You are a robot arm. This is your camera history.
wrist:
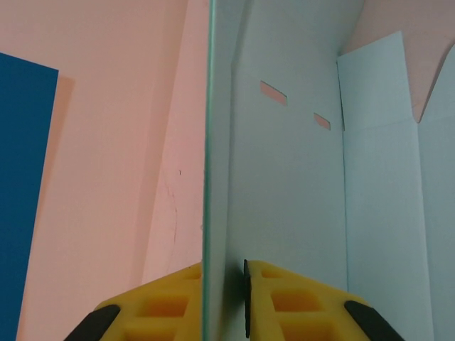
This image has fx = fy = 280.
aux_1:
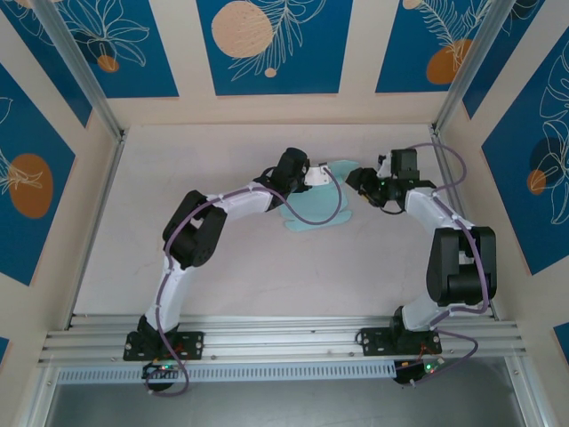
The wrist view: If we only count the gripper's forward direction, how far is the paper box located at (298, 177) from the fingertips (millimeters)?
44 mm
